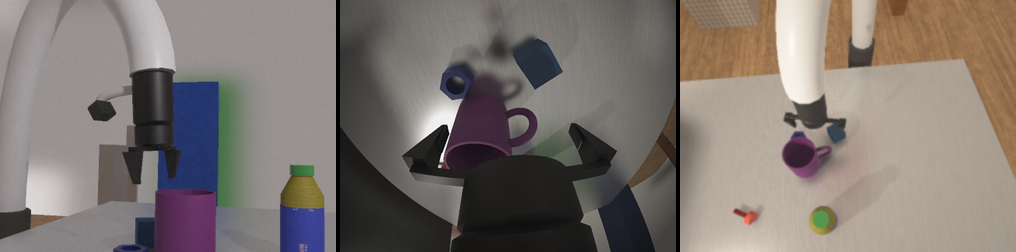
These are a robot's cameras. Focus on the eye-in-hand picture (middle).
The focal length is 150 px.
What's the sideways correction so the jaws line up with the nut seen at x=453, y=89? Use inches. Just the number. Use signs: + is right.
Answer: -2.8
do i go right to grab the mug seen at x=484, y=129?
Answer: No.
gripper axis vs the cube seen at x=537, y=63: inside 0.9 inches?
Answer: No.
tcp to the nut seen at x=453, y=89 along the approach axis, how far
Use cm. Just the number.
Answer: 8.9
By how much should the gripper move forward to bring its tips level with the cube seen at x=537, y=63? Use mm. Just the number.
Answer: 61
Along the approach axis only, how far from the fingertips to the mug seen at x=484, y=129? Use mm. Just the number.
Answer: 27
